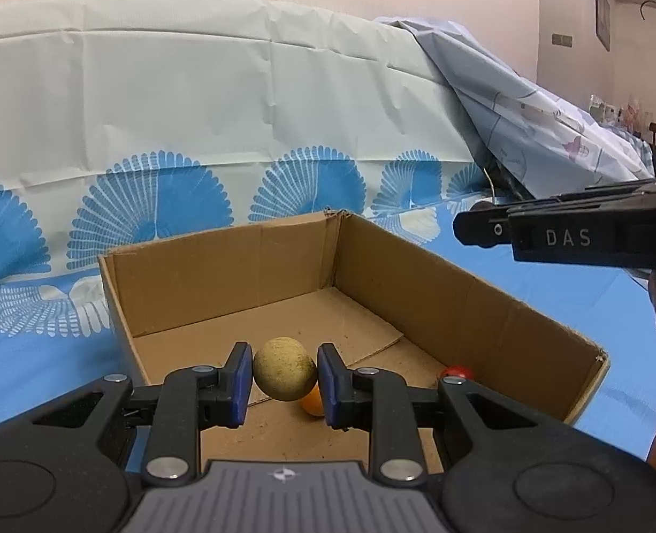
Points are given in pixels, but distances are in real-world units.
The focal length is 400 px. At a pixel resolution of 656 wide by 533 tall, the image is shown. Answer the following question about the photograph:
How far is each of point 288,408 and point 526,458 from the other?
0.289m

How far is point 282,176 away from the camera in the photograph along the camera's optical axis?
2.265ft

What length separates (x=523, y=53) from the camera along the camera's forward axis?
5.050ft

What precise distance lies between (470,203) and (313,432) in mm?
826

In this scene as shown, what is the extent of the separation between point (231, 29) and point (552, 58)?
2.863 meters

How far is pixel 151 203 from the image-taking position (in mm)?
545

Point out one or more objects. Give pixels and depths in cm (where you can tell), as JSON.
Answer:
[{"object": "round tan fruit", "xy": [283, 367], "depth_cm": 13.7}, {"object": "orange fruit", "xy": [313, 403]}, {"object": "small red fruit", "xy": [456, 372]}, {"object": "crumpled light-blue sheet", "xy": [539, 129], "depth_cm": 88.3}, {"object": "open cardboard box", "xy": [223, 284], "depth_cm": 41.6}]

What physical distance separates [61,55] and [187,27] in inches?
8.13

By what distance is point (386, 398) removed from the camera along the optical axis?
0.300ft

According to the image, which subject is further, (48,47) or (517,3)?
(517,3)

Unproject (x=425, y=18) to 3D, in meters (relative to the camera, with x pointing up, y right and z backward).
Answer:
(0.736, 0.312, -1.007)

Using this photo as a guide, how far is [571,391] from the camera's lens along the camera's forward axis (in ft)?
0.903

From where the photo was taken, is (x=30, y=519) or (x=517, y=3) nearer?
(x=30, y=519)

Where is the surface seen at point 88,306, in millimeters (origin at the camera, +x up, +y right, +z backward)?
(-52, -297, -430)

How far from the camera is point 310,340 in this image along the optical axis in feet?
1.350

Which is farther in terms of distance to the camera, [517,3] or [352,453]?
[517,3]

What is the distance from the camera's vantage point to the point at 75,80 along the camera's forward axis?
428mm

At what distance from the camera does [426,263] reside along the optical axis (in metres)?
0.392
